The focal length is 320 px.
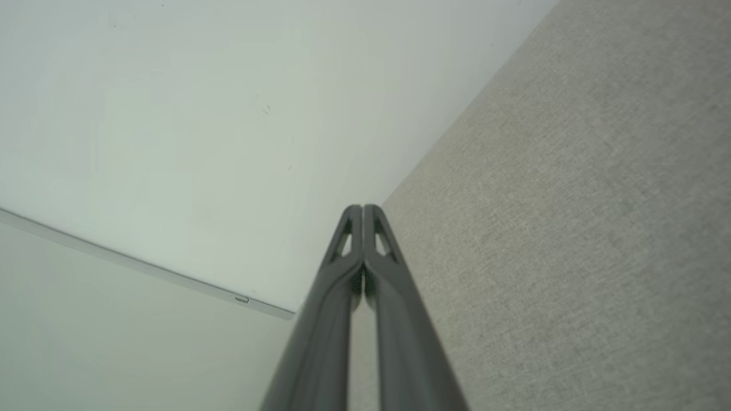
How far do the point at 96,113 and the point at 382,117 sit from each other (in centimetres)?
57.9

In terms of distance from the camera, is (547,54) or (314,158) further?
(314,158)

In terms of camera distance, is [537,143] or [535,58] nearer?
[537,143]

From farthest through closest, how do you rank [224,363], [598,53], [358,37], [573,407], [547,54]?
[224,363] > [358,37] > [547,54] > [598,53] > [573,407]

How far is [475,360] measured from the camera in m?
0.218

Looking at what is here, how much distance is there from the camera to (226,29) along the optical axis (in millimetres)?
527

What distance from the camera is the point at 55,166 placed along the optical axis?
2.278 ft

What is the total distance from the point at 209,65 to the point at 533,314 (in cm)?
62.4

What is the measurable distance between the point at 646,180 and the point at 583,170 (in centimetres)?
3.8

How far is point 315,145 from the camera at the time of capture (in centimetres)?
66.1

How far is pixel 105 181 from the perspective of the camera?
0.741m

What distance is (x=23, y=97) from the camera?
58.9 cm

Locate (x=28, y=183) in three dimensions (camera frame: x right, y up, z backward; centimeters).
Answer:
(-80.6, 5.1, -71.9)

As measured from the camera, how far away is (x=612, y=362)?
0.499 ft

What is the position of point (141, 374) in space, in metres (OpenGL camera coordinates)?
(-0.545, -0.412, -0.762)

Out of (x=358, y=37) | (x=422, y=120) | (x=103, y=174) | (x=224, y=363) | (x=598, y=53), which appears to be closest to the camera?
(x=598, y=53)

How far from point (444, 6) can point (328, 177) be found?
39.0cm

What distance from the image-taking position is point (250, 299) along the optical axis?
102.5 cm

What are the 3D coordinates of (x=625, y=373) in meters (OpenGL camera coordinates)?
(0.119, -0.077, -0.146)

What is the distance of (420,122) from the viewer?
24.34 inches

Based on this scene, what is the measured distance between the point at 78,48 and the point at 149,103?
148mm

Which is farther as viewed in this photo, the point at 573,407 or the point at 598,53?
the point at 598,53

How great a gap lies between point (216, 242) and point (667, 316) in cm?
90.3
